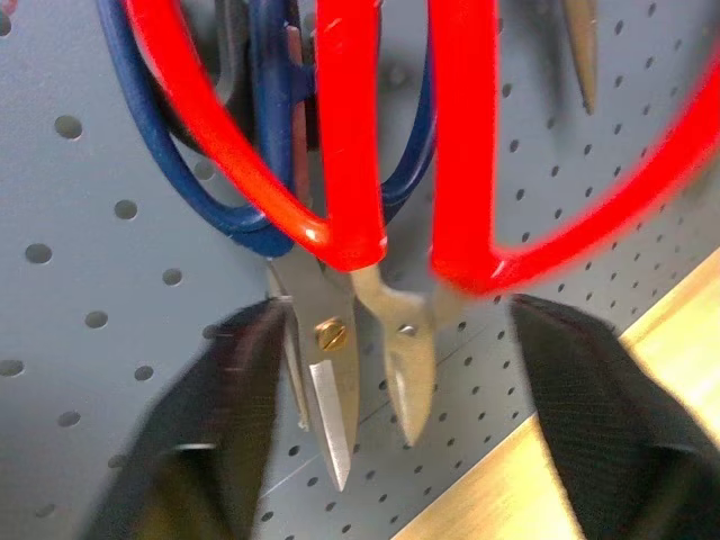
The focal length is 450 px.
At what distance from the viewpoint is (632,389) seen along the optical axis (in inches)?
2.66

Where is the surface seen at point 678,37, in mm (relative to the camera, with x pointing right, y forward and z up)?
(164, 220, 119)

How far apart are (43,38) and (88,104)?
0.015 metres

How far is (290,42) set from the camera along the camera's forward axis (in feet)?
0.309

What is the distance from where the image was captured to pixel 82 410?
137 millimetres

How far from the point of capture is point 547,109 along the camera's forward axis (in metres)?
0.192

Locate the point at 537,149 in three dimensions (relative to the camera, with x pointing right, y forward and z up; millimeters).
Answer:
(82, 198, 56)

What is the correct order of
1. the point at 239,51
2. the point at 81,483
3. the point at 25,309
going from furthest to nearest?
1. the point at 81,483
2. the point at 25,309
3. the point at 239,51

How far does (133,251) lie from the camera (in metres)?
0.126

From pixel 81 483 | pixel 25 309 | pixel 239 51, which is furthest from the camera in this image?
pixel 81 483

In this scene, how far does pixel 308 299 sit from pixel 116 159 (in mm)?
62

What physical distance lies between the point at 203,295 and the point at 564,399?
10.8 cm

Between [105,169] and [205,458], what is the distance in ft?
0.287

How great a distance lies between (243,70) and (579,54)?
142 millimetres

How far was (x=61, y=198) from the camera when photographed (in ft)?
0.369

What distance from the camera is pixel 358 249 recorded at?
92 millimetres

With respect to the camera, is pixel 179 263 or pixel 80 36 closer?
pixel 80 36

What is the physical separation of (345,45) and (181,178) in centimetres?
4.4

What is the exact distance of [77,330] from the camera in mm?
127

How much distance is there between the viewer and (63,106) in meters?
0.105

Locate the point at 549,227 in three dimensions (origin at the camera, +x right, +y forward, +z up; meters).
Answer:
(0.099, 0.225, 0.023)

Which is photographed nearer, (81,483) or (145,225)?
(145,225)
